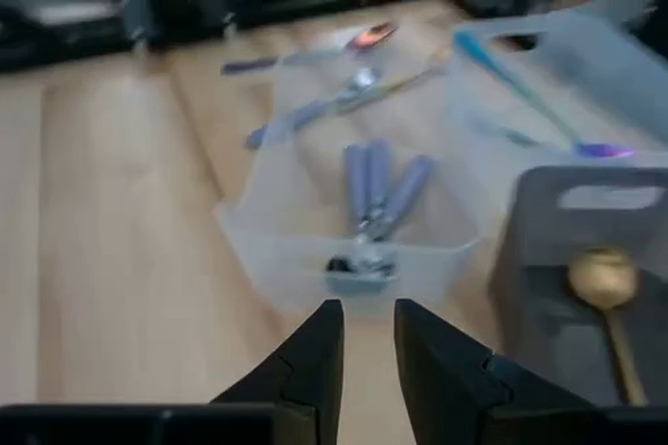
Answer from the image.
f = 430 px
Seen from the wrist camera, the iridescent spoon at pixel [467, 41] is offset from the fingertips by 104 mm right.
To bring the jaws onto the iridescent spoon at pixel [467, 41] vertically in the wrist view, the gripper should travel 86 mm up.
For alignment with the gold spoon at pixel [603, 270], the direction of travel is right.
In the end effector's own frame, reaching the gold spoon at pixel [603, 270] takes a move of 163 mm right, 59 mm down and 155 mm forward.
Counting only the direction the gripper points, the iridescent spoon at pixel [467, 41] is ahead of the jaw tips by 308 mm.
